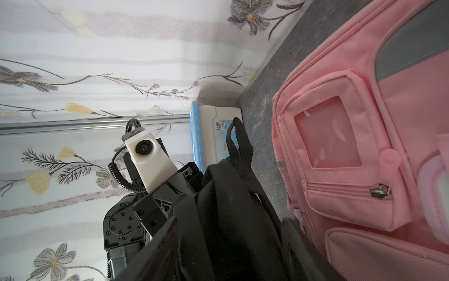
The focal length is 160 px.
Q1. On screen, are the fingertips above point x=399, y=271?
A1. Yes

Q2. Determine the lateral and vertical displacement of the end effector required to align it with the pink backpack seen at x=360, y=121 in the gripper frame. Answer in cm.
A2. 13.1 cm right; 3.2 cm up

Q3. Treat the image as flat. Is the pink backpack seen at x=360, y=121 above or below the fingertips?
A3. Above

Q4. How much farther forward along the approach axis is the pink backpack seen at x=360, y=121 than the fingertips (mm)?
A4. About 84 mm

